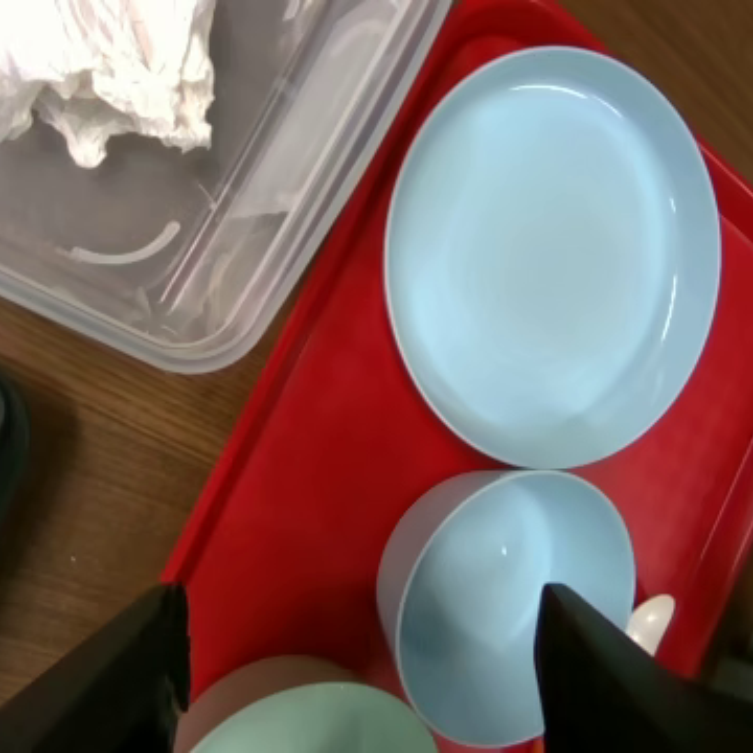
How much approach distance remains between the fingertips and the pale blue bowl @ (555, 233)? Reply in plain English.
The pale blue bowl @ (555, 233) is 9.6 inches ahead.
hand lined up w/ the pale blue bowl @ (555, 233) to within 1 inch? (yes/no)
No
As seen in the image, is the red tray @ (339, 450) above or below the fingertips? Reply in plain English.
The red tray @ (339, 450) appears above the fingertips in the image.
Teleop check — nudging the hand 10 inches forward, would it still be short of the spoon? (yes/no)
No
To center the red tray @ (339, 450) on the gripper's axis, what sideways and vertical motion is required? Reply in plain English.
The sideways and vertical offset from the gripper's axis to the red tray @ (339, 450) is 0.4 inches left and 3.3 inches down.
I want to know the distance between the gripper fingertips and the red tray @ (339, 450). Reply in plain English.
About 7.7 inches.
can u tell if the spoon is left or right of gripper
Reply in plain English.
Right, no doubt.
